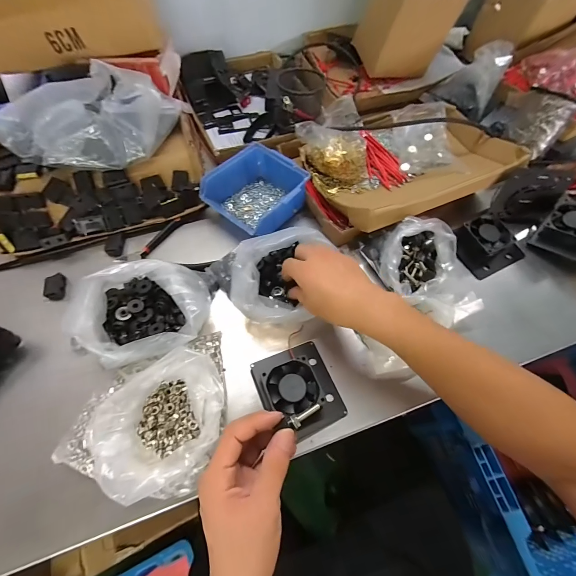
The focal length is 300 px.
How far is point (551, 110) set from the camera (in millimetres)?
500

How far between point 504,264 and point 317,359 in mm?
330

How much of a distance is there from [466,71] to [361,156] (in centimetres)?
36.4

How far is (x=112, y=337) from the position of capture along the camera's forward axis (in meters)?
0.359

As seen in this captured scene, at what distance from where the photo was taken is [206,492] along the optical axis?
0.232 m

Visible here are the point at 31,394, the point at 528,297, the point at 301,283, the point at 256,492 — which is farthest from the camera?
the point at 528,297

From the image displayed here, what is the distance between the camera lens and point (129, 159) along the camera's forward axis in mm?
441

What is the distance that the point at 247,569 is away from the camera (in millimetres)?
210

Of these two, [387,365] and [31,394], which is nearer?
[387,365]

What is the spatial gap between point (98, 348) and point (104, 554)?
66.9cm

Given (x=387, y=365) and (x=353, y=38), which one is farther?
(x=353, y=38)

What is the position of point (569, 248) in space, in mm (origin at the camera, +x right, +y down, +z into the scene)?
(423, -60, 445)

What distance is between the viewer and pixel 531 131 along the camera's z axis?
522mm

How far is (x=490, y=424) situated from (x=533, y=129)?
529mm

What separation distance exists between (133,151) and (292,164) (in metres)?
0.236

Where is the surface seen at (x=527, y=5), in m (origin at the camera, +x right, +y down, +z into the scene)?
(0.523, -0.616, 0.645)

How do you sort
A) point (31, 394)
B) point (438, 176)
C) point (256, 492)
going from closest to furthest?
1. point (256, 492)
2. point (31, 394)
3. point (438, 176)

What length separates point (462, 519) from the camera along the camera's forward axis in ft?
1.919

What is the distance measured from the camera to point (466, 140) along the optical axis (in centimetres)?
56.2

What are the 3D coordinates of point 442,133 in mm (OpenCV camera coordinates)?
(294, -292, 561)

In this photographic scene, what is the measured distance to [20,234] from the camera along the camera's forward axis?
0.437 m

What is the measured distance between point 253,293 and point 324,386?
0.144 m

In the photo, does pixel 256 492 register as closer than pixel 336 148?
Yes
